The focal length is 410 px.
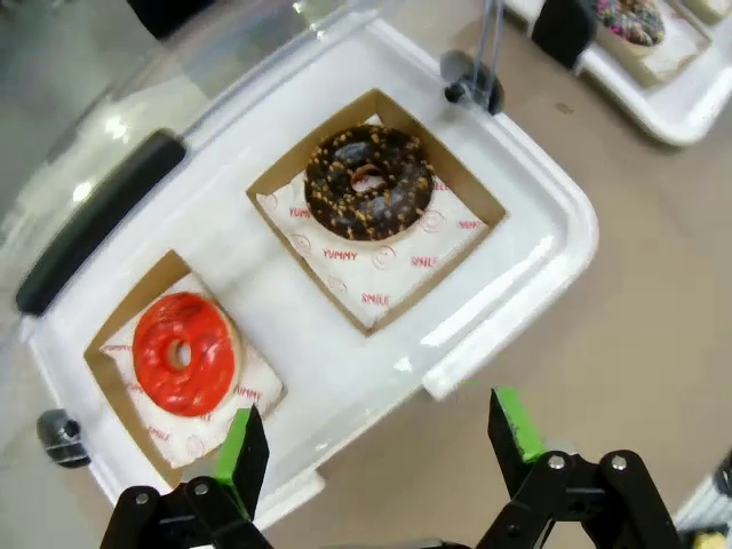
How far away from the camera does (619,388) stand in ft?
0.895

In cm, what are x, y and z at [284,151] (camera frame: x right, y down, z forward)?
(-6.6, -10.4, 32.1)

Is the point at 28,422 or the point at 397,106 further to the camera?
the point at 28,422

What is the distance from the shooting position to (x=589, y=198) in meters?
0.295

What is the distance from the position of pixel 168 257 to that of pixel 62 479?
0.922 feet

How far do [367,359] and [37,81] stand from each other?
8.081 feet

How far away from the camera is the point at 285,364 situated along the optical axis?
11.62 inches

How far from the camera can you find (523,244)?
0.285 m

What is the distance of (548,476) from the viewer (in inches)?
3.35

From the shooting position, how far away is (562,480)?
0.083 metres

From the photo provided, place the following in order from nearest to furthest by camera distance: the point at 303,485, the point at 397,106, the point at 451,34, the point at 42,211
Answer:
the point at 42,211 < the point at 303,485 < the point at 397,106 < the point at 451,34

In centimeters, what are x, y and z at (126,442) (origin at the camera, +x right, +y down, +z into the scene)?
(-20.4, 13.9, 29.4)

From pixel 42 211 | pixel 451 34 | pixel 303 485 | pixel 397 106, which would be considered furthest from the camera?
pixel 451 34

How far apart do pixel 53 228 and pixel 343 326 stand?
202 mm

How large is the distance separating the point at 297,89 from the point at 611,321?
1.052 ft

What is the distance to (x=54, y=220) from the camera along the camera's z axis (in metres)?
0.143

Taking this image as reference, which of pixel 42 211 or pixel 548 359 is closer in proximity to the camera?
pixel 42 211

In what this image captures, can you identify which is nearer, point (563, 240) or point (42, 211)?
point (42, 211)

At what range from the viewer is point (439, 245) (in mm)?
292

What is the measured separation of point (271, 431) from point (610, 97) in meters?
0.404

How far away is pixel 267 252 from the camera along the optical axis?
1.019 ft

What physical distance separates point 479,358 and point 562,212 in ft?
0.398

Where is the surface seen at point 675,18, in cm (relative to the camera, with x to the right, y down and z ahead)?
(33.2, -28.0, 28.4)
